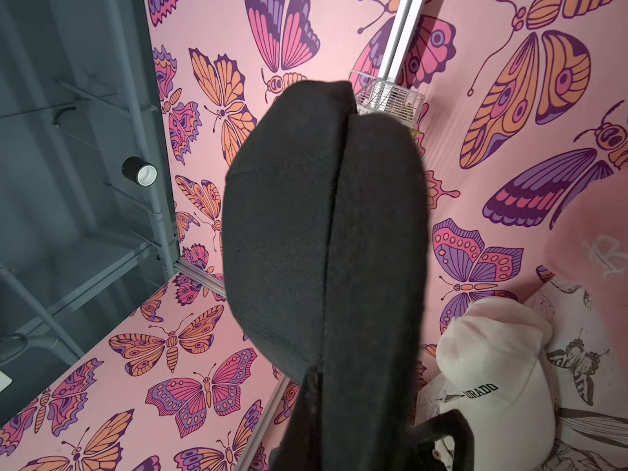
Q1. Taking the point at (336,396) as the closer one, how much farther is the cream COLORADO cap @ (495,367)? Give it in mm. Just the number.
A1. 311

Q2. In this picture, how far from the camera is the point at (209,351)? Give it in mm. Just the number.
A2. 869

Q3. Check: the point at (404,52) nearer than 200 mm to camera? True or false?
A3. false

